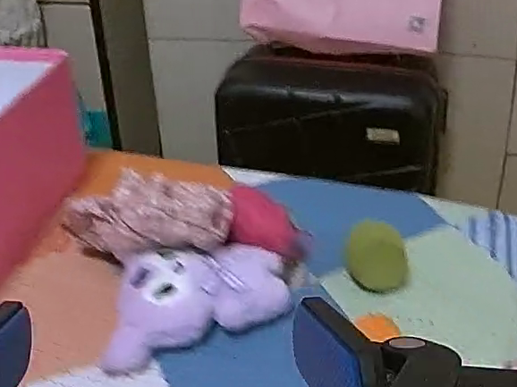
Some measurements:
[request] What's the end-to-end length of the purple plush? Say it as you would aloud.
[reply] one hundred six millimetres
